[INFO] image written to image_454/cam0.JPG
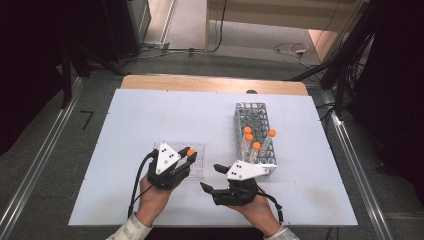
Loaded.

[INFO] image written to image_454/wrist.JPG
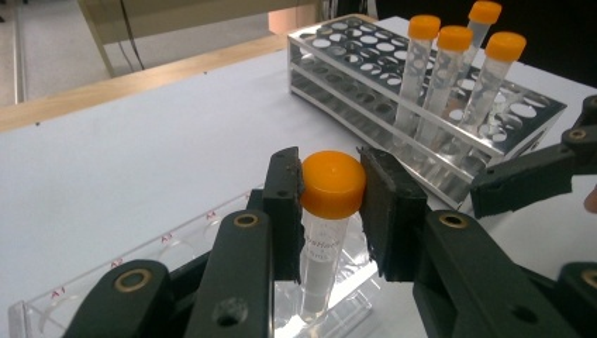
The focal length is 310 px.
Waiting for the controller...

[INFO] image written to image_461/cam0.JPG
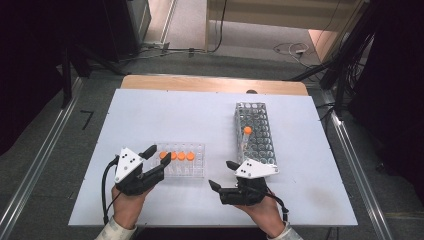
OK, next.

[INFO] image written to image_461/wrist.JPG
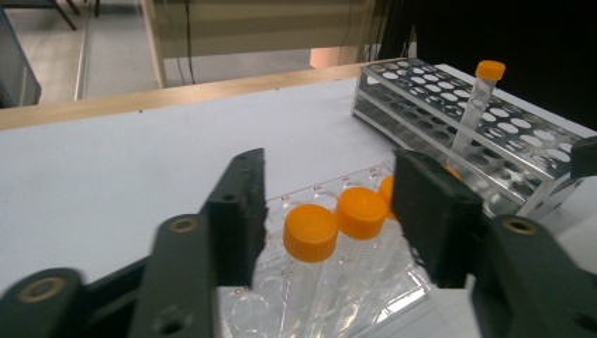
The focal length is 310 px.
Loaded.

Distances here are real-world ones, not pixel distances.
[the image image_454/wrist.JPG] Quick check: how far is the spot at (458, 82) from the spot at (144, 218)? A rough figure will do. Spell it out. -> Twenty-nine centimetres.
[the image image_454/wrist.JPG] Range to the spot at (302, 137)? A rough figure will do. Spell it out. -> Thirty-two centimetres.
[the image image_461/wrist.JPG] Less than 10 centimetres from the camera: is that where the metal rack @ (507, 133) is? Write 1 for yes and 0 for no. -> 0
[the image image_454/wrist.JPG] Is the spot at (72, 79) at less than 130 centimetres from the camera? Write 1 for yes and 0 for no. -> 0
